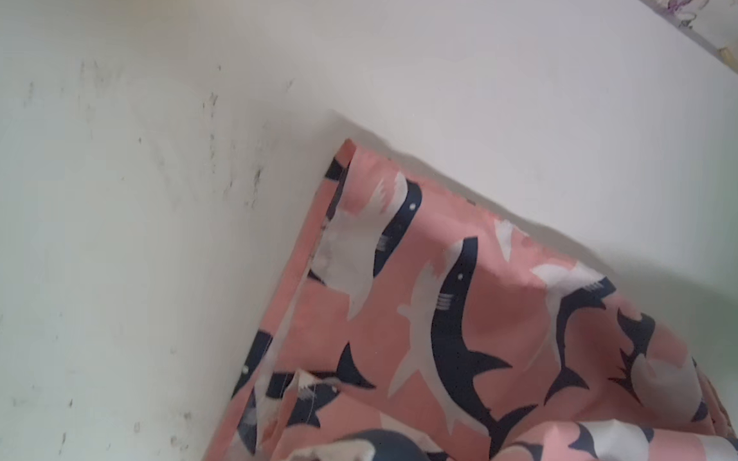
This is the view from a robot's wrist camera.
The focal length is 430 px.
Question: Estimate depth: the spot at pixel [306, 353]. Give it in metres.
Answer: 0.276

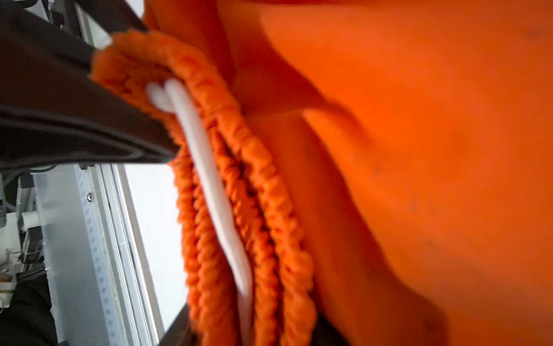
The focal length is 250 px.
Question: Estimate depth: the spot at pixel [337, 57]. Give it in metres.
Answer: 0.070

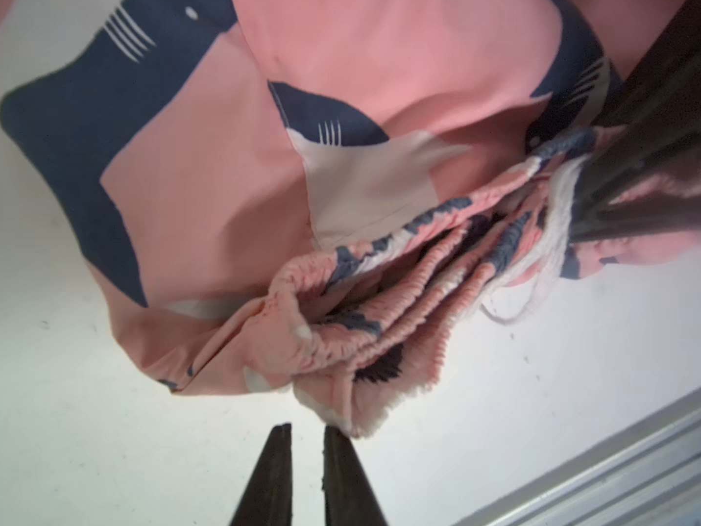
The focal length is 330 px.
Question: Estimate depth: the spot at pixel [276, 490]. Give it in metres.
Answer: 0.068

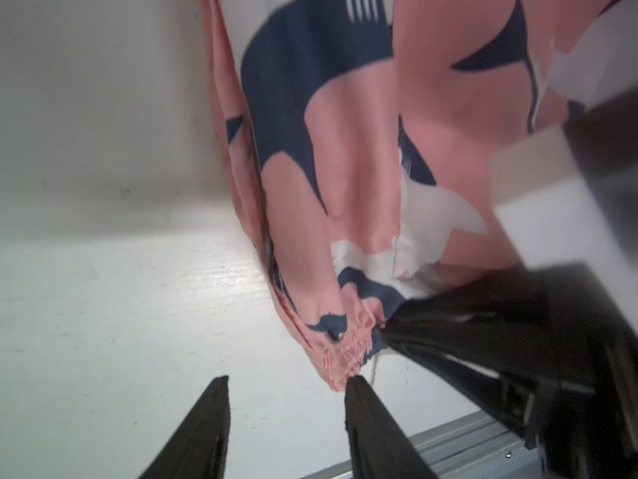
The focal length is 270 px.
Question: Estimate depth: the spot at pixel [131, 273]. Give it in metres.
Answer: 0.129

